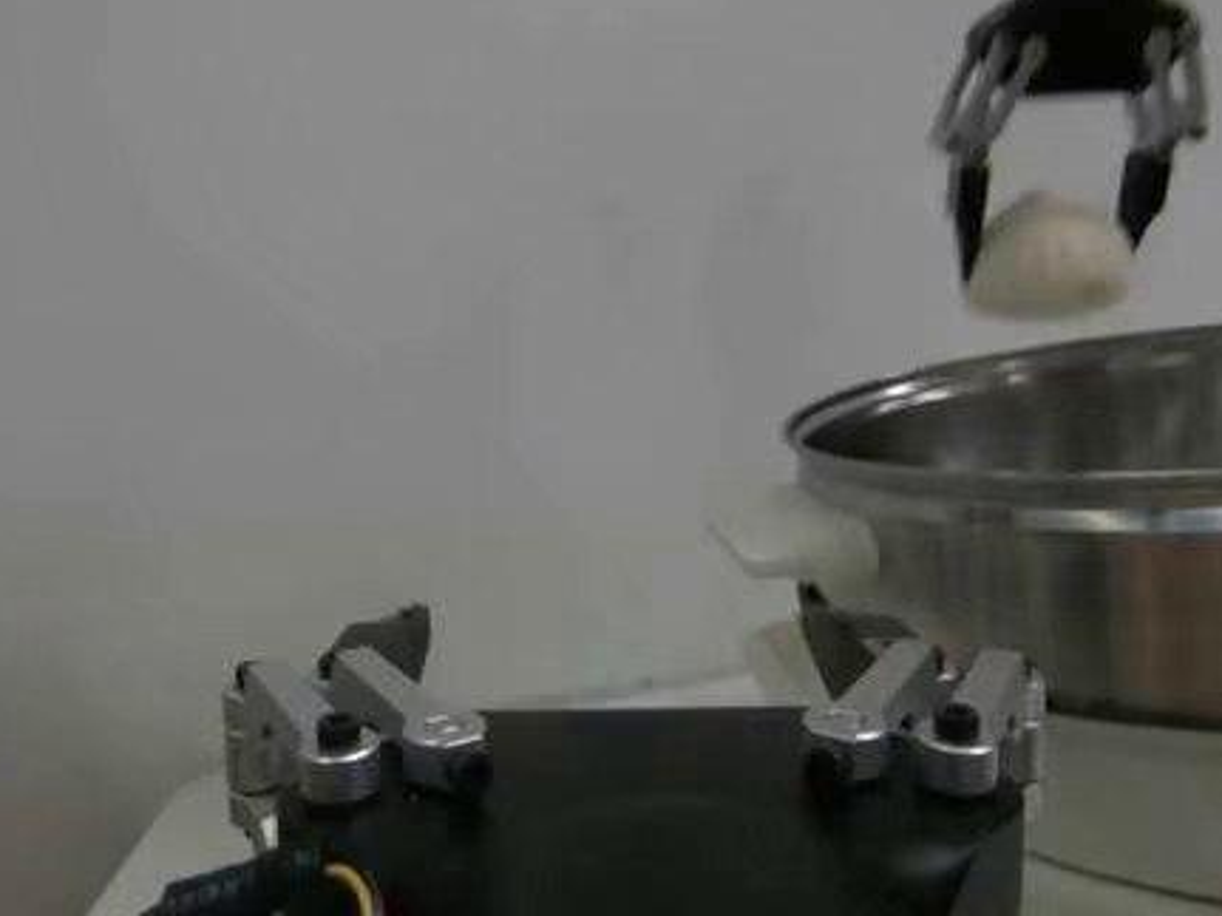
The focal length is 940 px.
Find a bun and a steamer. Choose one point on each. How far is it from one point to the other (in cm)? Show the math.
Bun: at (1053, 250), depth ≈ 42.0 cm
Steamer: at (1158, 554), depth ≈ 25.3 cm
Offset across the image ≈ 12.5 cm
Depth offset = 42.0 - 25.3 = 16.7 cm
Distance = √(offset across the image² + depth offset²) = √(12.5² + 16.7²) = 20.9 cm
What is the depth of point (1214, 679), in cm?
25.4
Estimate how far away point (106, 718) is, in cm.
67.4
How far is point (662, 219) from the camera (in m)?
0.649
